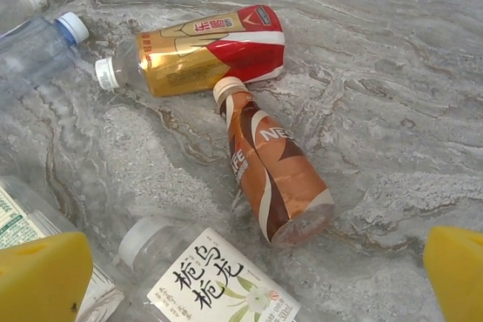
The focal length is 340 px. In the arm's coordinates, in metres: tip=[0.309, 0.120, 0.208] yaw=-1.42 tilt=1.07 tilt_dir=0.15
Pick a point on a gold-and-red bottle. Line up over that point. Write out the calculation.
Gold-and-red bottle: pixel (205, 51)
Going straight down, the gripper lands at: (256, 310)
Error right in the picture ≈ -0.044 m
Error up in the picture ≈ 0.209 m
Picture right, in the arm's axes = (cos(yaw), sin(yaw)) = (cos(-1.42), sin(-1.42)) = (0.150, -0.989)
Picture up, in the arm's axes = (-sin(yaw), cos(yaw)) = (0.989, 0.150)
Move = error right × picture right + error up × picture up = -0.044 × (0.150, -0.989) + 0.209 × (0.989, 0.150) = (0.200, 0.075) m
Goal = tip + move = (0.309, 0.120) + (0.200, 0.075) = (0.509, 0.195) m
Distance to move = √(0.200² + 0.075²) = 0.214 m
Lined up to begin with (within 0.02 m)? 0.214 ≥ 0.02, so no
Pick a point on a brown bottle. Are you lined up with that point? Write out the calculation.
Brown bottle: pixel (275, 177)
Going straight down, the gripper lands at: (256, 310)
Error right in the picture ≈ 0.014 m
Error up in the picture ≈ 0.082 m
Picture right, in the arm's axes = (cos(yaw), sin(yaw)) = (cos(-1.42), sin(-1.42)) = (0.150, -0.989)
Picture up, in the arm's axes = (-sin(yaw), cos(yaw)) = (0.989, 0.150)
Move = error right × picture right + error up × picture up = 0.014 × (0.150, -0.989) + 0.082 × (0.989, 0.150) = (0.083, -0.002) m
Goal = tip + move = (0.309, 0.120) + (0.083, -0.002) = (0.392, 0.118) m
Distance to move = √(0.083² + (-0.002)²) = 0.083 m
Lined up (within 0.02 m)? 0.083 ≥ 0.02, so no
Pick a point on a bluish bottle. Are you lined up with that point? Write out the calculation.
Bluish bottle: pixel (23, 51)
Going straight down, the gripper lands at: (256, 310)
Error right in the picture ≈ -0.232 m
Error up in the picture ≈ 0.229 m
Picture right, in the arm's axes = (cos(yaw), sin(yaw)) = (cos(-1.42), sin(-1.42)) = (0.150, -0.989)
Picture up, in the arm's axes = (-sin(yaw), cos(yaw)) = (0.989, 0.150)
Move = error right × picture right + error up × picture up = -0.232 × (0.150, -0.989) + 0.229 × (0.989, 0.150) = (0.192, 0.264) m
Goal = tip + move = (0.309, 0.120) + (0.192, 0.264) = (0.501, 0.384) m
Distance to move = √(0.192² + 0.264²) = 0.326 m
Lined up (within 0.02 m)? 0.326 ≥ 0.02, so no
